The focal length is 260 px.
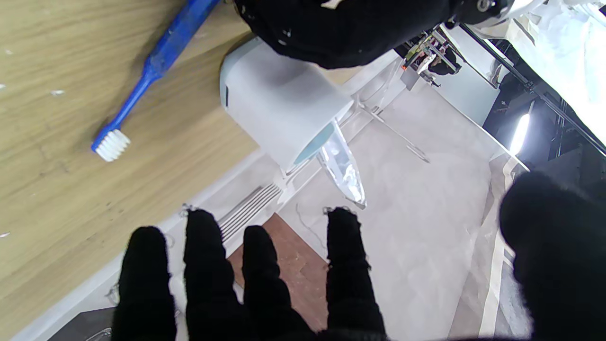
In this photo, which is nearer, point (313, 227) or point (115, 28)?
point (115, 28)

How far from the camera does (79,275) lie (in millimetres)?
369

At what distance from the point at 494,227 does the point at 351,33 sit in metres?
0.902

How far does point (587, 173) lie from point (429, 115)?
2.901 metres

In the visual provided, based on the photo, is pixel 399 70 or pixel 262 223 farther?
pixel 399 70

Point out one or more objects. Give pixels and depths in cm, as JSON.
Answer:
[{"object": "toothbrush", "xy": [156, 61], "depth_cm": 17.2}]

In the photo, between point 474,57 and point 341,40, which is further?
point 474,57

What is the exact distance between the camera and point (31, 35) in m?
0.113

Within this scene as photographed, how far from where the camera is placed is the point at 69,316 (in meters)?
0.400

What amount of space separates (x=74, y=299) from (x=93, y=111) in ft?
1.307

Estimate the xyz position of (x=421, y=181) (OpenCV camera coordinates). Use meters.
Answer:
(0.386, 0.021, 0.790)

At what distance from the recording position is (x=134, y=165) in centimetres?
26.0

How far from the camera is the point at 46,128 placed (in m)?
0.154

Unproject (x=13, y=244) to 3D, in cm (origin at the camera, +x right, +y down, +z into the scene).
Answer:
(-22.9, 5.7, 20.4)

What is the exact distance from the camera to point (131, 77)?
0.175m

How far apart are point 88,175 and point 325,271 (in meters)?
0.455

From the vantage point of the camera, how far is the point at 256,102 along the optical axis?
0.797ft

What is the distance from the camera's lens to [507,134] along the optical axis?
320.7 cm
